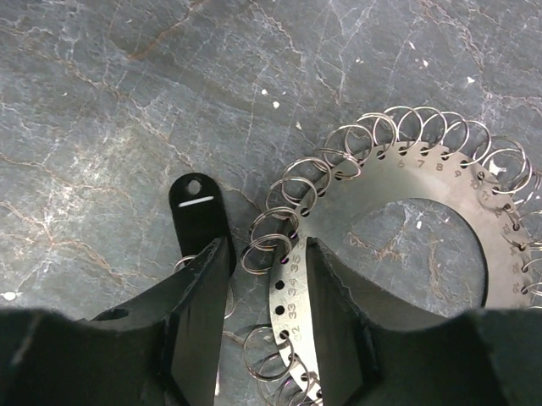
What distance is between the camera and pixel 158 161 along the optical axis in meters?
0.151

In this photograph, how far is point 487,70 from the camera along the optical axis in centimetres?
18.3

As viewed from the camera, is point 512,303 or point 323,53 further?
point 512,303

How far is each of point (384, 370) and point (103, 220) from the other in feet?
0.418

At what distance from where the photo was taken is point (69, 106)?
0.469 feet

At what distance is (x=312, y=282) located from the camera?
0.128 metres

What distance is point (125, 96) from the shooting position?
147mm

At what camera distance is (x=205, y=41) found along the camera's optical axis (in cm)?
15.3

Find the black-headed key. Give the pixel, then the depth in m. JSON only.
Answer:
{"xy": [197, 211], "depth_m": 0.153}

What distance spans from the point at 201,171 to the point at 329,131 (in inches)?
2.36

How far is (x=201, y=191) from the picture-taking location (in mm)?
154

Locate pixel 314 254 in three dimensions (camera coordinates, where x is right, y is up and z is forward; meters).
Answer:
(0.015, -0.017, 0.125)

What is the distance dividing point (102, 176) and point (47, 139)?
0.024 meters

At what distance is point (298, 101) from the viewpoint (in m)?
0.163

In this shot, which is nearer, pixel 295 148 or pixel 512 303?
pixel 295 148

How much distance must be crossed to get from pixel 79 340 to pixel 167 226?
0.378 ft

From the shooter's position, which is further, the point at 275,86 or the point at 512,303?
the point at 512,303

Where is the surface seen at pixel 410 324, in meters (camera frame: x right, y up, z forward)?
(0.025, -0.022, 0.067)
